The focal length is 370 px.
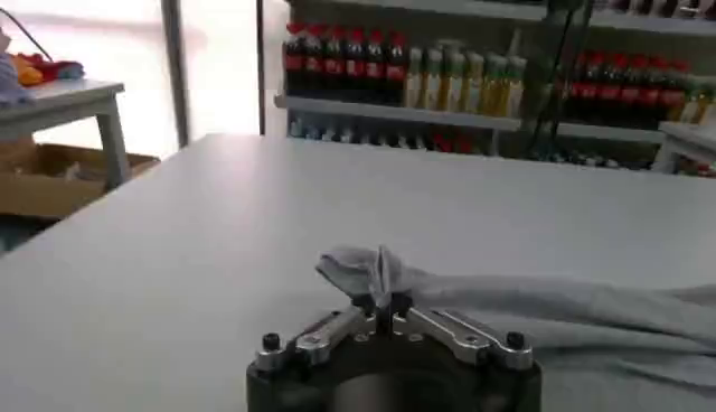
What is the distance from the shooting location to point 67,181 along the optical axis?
5.445 ft

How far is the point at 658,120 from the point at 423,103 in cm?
85.3

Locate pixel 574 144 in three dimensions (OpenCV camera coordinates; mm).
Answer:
(892, -273, 1518)

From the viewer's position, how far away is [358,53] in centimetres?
127.2

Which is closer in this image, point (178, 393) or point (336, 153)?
point (178, 393)

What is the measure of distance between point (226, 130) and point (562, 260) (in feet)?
6.414

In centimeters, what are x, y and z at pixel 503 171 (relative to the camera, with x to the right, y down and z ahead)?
(22.2, -6.0, 56.4)

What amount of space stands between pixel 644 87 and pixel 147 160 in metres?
2.315

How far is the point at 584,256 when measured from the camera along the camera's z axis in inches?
13.86

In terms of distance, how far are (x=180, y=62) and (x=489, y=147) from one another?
1.559 m

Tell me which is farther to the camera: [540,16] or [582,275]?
[540,16]

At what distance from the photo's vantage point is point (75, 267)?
10.87 inches

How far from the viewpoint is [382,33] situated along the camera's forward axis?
1.381 meters

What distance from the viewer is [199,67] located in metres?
1.880

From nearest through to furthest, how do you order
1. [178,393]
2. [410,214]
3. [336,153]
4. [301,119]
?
[178,393], [410,214], [336,153], [301,119]

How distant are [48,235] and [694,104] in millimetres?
1783

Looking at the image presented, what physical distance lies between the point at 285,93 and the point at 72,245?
1143 mm

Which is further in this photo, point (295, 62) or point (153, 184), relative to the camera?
point (295, 62)

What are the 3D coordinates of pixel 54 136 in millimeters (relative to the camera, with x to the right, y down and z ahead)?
(-1729, -425, 2076)

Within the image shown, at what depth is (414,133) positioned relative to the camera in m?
1.551

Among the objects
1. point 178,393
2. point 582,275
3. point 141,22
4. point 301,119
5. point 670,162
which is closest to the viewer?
point 178,393

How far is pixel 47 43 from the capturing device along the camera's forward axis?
1890mm

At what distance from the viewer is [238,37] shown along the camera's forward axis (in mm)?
1806
